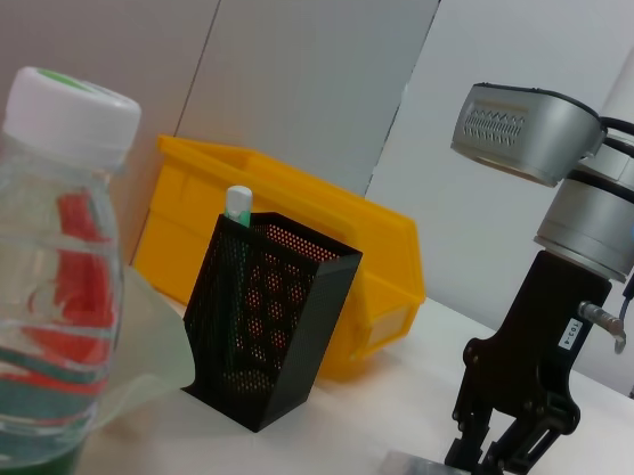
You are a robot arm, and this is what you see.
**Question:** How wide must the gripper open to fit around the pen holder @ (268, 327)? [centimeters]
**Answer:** Maybe 9.4 centimeters.

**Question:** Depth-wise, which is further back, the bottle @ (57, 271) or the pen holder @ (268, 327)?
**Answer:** The pen holder is the more distant one.

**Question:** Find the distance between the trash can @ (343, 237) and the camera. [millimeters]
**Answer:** 483 millimeters from the camera.

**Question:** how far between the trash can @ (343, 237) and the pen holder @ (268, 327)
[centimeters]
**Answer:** roughly 10.4 centimeters

